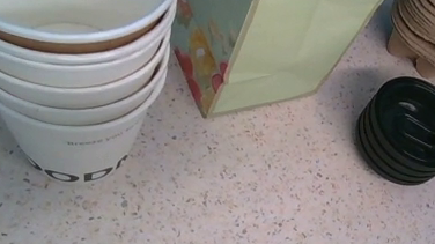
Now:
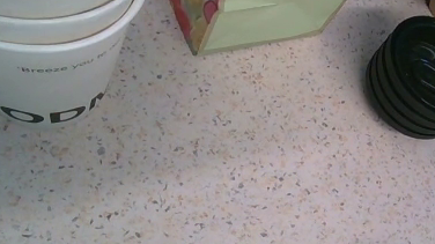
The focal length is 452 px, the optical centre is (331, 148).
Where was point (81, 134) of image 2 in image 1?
[108, 190]
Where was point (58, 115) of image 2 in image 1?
[90, 175]
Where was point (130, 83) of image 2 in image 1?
[149, 144]
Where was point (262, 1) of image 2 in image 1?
[261, 73]
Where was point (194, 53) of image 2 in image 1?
[204, 116]
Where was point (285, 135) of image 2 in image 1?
[283, 186]
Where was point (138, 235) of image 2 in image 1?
out of view
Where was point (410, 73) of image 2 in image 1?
[393, 127]
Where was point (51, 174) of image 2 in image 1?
[83, 224]
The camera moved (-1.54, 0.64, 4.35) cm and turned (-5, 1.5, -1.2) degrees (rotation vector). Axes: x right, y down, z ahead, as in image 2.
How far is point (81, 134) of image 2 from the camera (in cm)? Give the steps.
Match in image 1: (108, 190)
Lens distortion: small
Without the rotation = (108, 190) rotated by (5, -1.5, 1.2) degrees = (94, 146)
Parallax in x = 94 − 81 = 13 px
Pixels from centre = 94 − 331 = -237 px
Depth = (focal length × move right − pixels from centre × move ahead) ÷ parallax = (452 × (-1.54) − (-237) × 4.35) ÷ 13 = (-696.08 − (-1030.95)) ÷ 13 = 334.87 ÷ 13 = 25.8 cm
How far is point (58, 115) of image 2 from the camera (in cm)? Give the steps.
Match in image 1: (90, 175)
Lens distortion: small
Without the rotation = (90, 175) rotated by (5, -1.5, 1.2) degrees = (75, 130)
Parallax in x = 75 − 58 = 17 px
Pixels from centre = 75 − 331 = -256 px
Depth = (focal length × move right − pixels from centre × move ahead) ÷ parallax = (452 × (-1.54) − (-256) × 4.35) ÷ 17 = (-696.08 − (-1113.6)) ÷ 17 = 417.52 ÷ 17 = 24.6 cm
